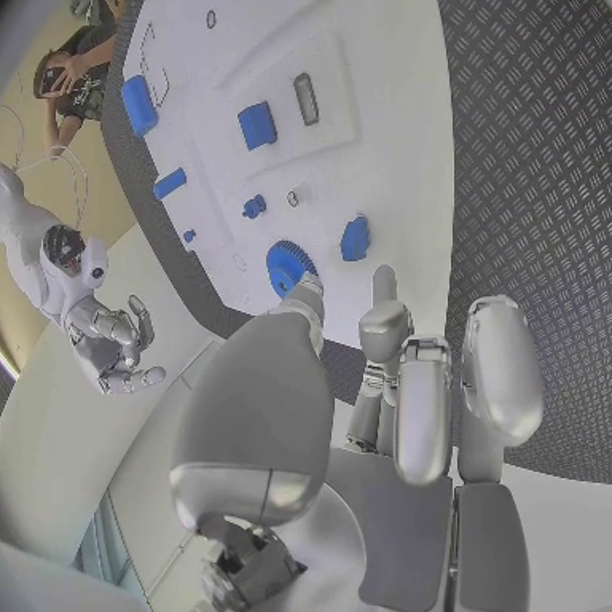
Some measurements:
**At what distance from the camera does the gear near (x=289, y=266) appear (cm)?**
around 19.6 centimetres

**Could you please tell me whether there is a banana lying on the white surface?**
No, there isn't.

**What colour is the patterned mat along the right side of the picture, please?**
The patterned mat is dark grey.

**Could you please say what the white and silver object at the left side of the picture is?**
A robotic arm and hand

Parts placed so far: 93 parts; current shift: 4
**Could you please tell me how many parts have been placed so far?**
93 parts

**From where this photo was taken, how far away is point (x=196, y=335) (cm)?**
around 183.7 centimetres

